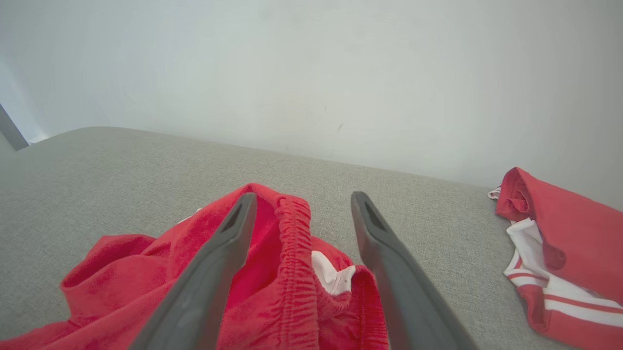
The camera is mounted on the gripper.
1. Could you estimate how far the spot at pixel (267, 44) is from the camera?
around 45.2 centimetres
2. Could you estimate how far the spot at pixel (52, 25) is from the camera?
around 55.2 centimetres
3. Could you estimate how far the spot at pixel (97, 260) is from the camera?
around 17.9 centimetres
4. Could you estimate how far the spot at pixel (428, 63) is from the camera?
around 39.4 centimetres
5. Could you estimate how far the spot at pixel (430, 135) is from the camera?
around 45.3 centimetres
